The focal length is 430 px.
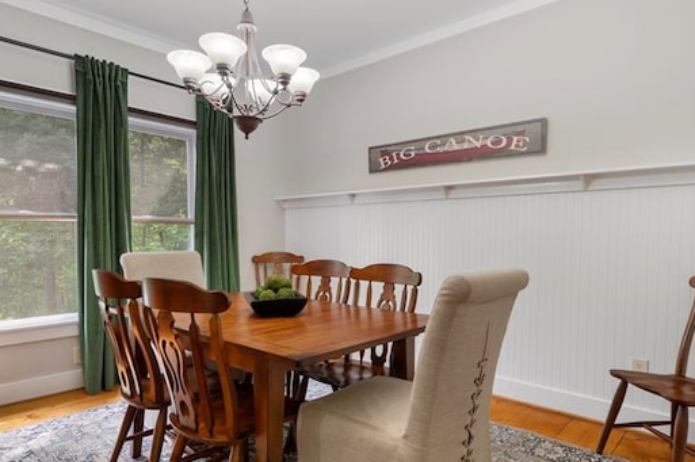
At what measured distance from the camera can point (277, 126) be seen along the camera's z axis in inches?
177

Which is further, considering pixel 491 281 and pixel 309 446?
pixel 309 446

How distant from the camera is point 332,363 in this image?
235 cm

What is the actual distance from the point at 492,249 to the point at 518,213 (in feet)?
1.02

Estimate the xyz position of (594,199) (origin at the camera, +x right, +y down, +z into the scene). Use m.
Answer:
(1.51, -0.19, 2.59)

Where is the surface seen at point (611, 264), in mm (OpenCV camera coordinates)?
(1582, 202, 2528)

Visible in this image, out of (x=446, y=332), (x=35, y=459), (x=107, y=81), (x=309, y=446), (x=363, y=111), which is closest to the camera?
(x=446, y=332)

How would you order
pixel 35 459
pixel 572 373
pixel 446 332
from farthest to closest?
pixel 572 373, pixel 35 459, pixel 446 332

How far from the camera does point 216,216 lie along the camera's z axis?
150 inches

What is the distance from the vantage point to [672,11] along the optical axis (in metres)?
2.33

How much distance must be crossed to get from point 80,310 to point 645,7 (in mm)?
4115

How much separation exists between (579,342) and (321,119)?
9.58 feet

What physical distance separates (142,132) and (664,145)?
3701 mm

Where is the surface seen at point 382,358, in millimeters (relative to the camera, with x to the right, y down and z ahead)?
(189, 680, 2281)

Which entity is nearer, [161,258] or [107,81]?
[161,258]

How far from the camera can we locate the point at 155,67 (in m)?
3.54

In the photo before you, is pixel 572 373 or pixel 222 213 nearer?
pixel 572 373

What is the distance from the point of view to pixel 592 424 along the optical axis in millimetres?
2551

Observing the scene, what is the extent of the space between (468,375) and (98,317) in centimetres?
277

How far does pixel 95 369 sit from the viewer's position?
3.08 meters

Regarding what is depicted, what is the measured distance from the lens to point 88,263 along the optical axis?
3.05 m

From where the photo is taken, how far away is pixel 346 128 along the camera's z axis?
3994 millimetres

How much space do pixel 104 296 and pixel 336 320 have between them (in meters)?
0.99
